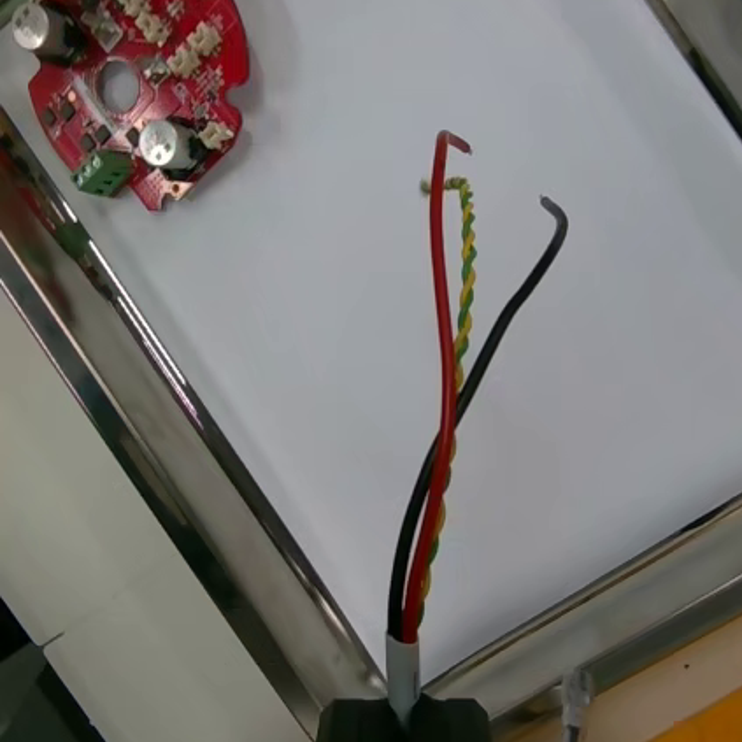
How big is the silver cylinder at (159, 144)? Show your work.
True span ≈ 1.7 cm
Endpoints: (139, 144), (192, 144)
Span in the image = 192 - 139 = 53 px
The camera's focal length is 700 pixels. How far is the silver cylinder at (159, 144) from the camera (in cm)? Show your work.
Distance = focal length × true span / span in the image = 700 × 1.7 / 53 = 22.5 cm
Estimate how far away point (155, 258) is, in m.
0.258
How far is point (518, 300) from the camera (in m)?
0.245
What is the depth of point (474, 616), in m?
0.258
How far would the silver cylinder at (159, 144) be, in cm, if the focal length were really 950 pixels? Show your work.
Distance = focal length × true span / span in the image = 950 × 1.7 / 53 = 30.5 cm
